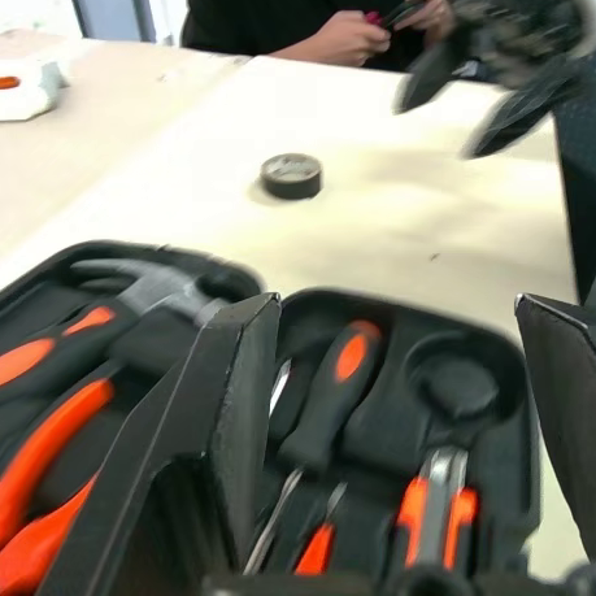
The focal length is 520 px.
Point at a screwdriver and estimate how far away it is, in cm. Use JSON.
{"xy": [313, 562], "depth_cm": 18.5}
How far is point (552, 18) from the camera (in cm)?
27.9
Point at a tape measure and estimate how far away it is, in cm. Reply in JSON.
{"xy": [290, 177], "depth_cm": 41.7}
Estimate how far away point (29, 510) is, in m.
0.196
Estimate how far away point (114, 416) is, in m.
0.233
